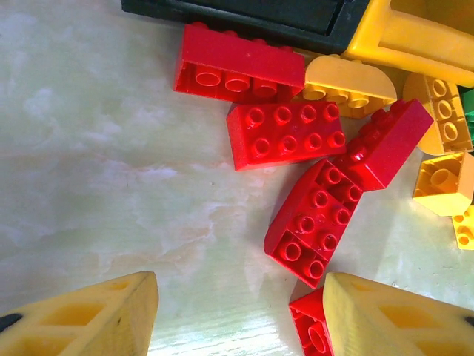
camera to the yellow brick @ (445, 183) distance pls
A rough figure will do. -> 191 mm
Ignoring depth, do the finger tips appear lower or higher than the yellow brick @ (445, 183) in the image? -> lower
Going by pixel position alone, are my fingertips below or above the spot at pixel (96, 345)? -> above
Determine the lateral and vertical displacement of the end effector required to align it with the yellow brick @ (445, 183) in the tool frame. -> 135 mm to the right, 24 mm down
